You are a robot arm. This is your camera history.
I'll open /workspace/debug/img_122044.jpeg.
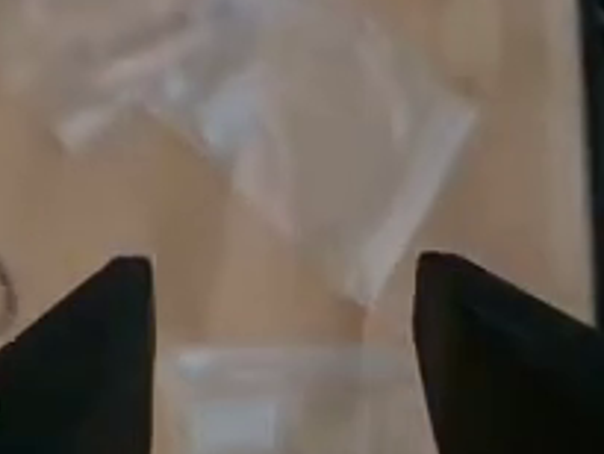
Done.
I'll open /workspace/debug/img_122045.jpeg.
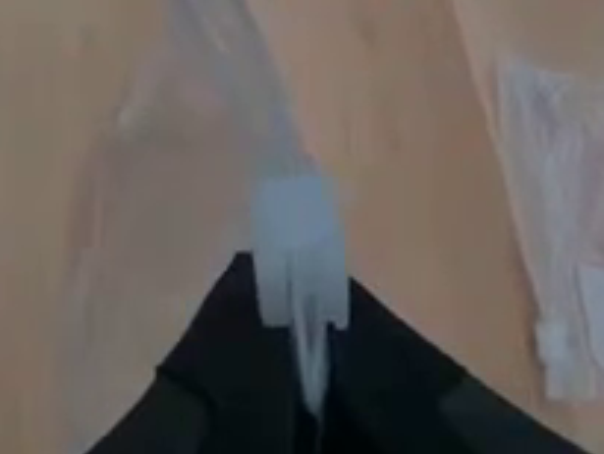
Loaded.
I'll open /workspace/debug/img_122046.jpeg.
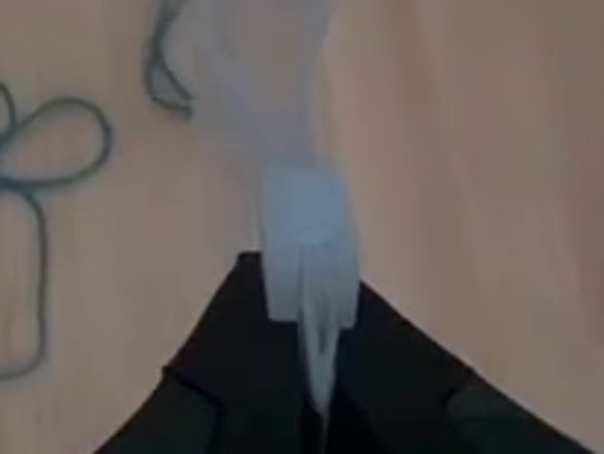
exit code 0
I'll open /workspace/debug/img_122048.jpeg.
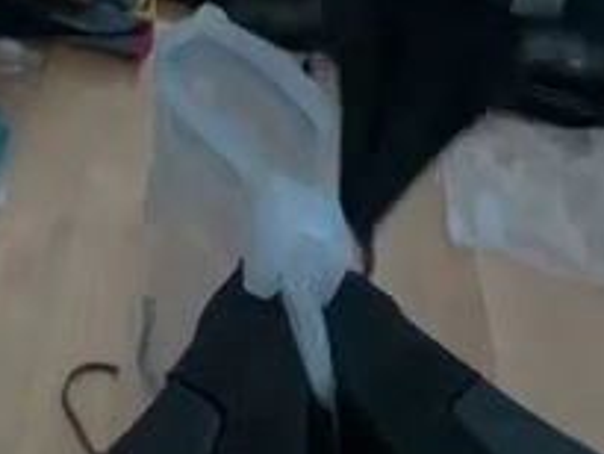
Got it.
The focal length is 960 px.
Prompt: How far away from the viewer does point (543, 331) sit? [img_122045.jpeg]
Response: 38.0 cm.

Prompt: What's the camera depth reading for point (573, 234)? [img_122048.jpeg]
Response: 70.1 cm.

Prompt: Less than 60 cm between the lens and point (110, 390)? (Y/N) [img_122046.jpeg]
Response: Y.

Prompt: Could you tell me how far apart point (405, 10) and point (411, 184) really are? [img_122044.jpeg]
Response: 12.0 cm.

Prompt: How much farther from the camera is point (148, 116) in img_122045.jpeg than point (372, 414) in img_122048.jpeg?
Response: 31.1 cm.

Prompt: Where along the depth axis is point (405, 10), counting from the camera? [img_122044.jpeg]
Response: 59.2 cm.

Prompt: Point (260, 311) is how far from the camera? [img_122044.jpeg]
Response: 46.5 cm.

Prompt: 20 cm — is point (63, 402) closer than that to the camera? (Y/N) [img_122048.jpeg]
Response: N.

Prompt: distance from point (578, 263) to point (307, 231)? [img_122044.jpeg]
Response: 19.4 cm.

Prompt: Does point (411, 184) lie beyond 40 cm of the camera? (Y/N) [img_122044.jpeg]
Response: Y.

